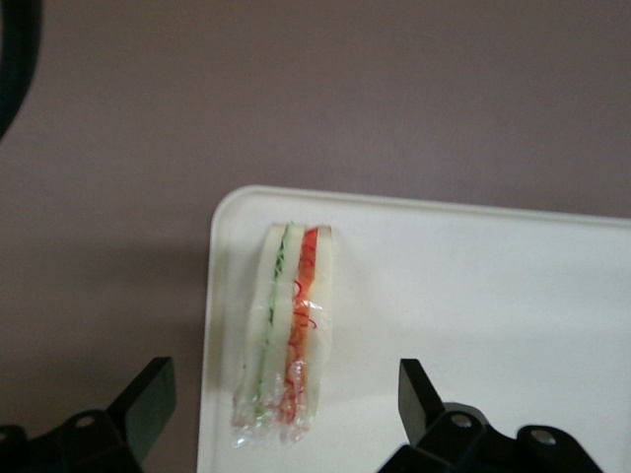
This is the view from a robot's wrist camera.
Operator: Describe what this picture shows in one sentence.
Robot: A clear-wrapped item that looks like a sandwich, with white, green and red layers, lies on a white tray on a brownish surface, with black gripper fingers at the bottom edge.
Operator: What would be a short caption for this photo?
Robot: Wrapped sandwich-like item on a white tray
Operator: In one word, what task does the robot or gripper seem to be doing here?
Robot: Grasping
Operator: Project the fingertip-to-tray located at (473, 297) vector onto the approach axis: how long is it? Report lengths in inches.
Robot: 6 inches
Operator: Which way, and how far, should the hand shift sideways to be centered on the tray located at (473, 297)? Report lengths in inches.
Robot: 6 inches right
